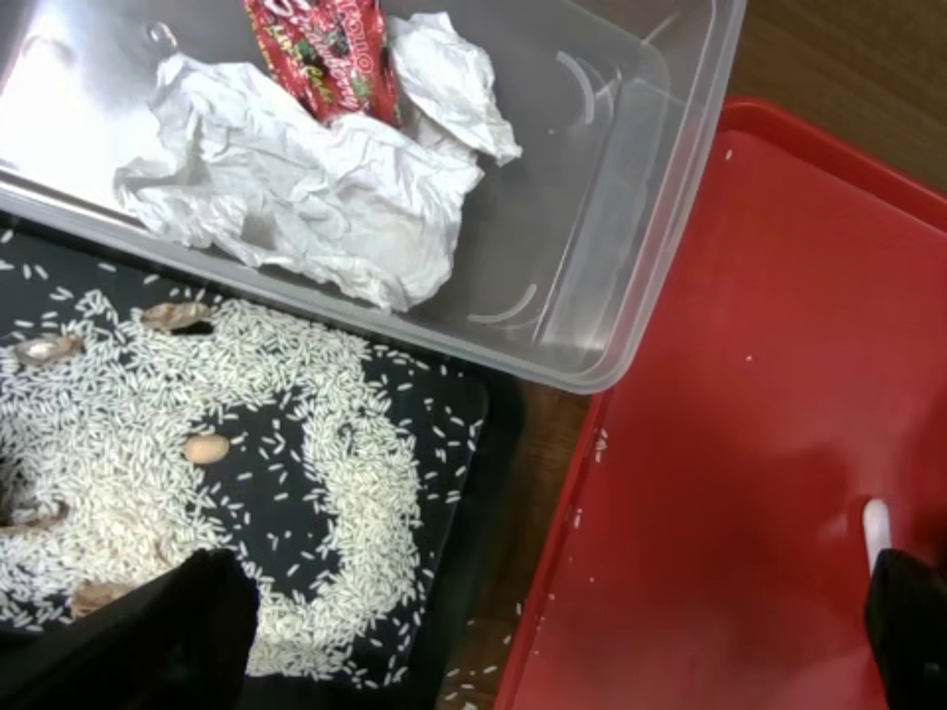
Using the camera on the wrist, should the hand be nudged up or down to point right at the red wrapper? Up
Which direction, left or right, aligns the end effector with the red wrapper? Left
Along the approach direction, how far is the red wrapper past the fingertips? Approximately 23.1 centimetres
